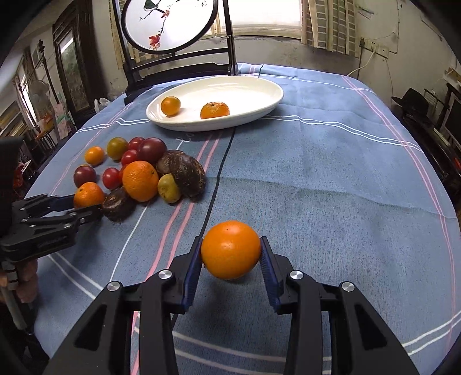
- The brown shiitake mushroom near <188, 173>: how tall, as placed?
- ~37 millimetres.
